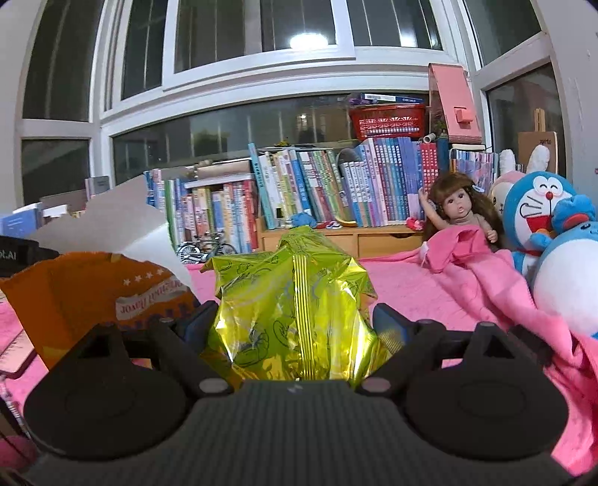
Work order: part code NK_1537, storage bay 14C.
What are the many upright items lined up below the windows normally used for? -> Reading
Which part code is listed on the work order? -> NK_1537
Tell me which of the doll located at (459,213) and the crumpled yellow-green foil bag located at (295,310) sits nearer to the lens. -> Going with the crumpled yellow-green foil bag.
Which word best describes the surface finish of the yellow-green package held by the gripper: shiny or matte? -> Shiny
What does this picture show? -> A black gripper holds a crumpled yellow-green foil bag in front of a pink blanket, with rows of books, a doll and blue-and-white plush toys behind it.
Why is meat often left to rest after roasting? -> Resting helps the meat hold on to its juices when it is cut.
